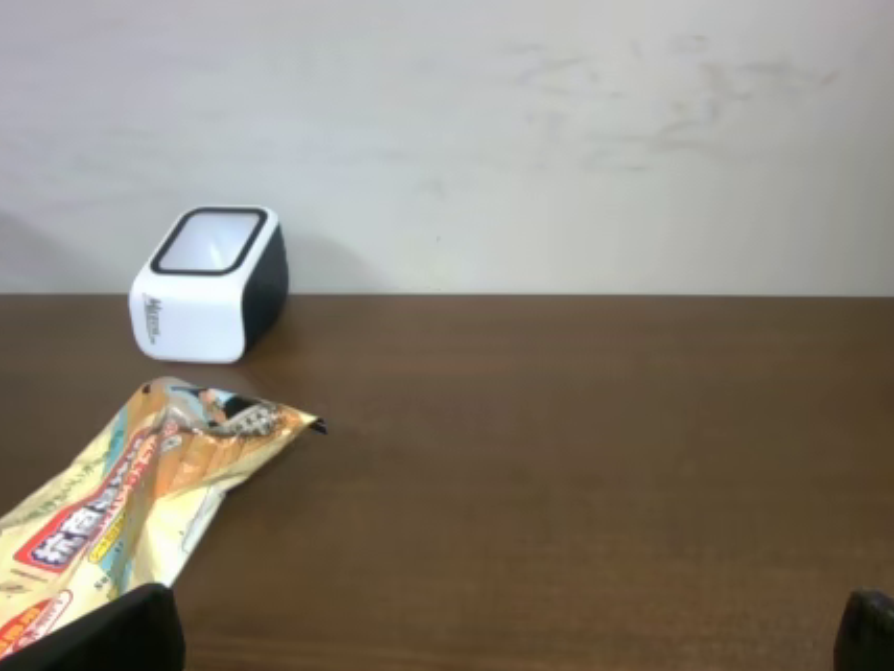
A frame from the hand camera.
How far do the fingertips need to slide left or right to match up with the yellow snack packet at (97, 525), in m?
0.192m left.
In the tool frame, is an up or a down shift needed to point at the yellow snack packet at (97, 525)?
Down.
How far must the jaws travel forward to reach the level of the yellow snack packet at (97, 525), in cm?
18.3cm.
